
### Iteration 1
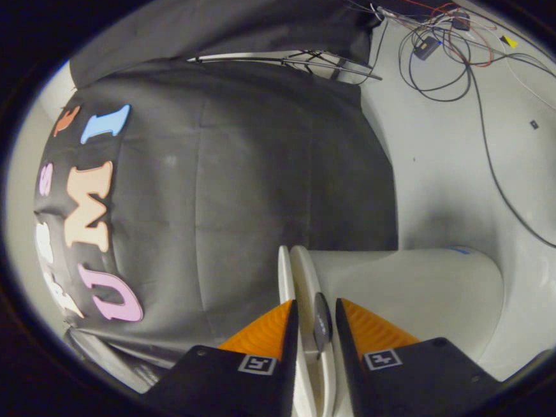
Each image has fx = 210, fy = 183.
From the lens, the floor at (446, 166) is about 12.0 in away.

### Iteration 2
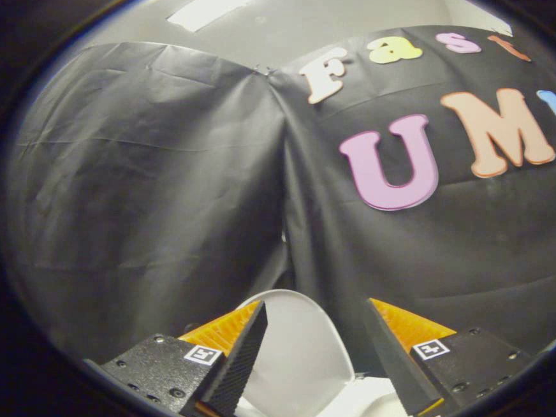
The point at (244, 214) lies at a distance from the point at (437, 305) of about 25.1 in.
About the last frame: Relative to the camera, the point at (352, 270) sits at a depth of 21.9 in.
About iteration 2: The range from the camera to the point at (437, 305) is 14.1 in.
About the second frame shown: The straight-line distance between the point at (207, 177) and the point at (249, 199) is 6.1 in.
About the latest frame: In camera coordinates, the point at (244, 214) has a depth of 24.6 in.
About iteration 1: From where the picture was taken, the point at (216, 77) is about 21.5 in away.
